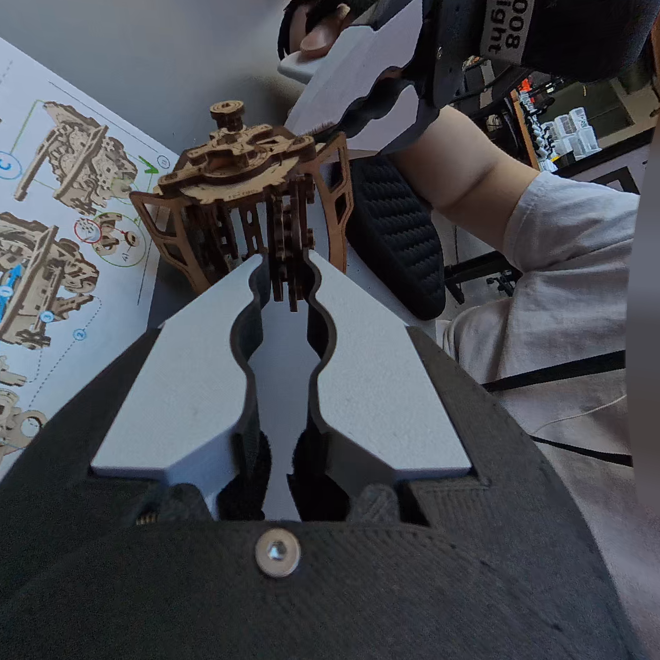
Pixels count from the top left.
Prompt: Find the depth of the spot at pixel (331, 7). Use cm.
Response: about 18.2 centimeters

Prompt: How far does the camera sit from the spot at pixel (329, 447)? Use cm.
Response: about 7.4 centimeters

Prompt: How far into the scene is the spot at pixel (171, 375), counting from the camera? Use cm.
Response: about 8.0 centimeters

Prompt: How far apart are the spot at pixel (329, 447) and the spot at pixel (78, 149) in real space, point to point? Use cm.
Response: about 14.6 centimeters

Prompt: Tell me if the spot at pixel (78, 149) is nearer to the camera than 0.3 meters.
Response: yes

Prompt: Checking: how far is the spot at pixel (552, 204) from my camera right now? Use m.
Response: about 0.410 meters

